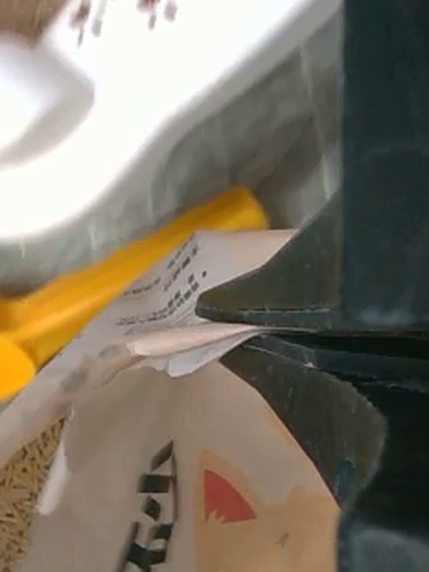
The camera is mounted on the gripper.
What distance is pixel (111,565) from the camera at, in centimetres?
Around 15.3 cm.
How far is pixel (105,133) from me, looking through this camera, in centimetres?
Around 20.4 cm.
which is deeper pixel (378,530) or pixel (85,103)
Pixel (85,103).
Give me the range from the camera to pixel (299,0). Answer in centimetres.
Around 19.4 cm.
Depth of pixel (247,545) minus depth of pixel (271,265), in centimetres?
Around 8.9 cm.
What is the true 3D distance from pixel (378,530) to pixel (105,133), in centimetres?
Around 18.3 cm.
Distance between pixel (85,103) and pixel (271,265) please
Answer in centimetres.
Around 11.8 cm.
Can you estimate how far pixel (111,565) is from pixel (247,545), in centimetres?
Around 5.1 cm.
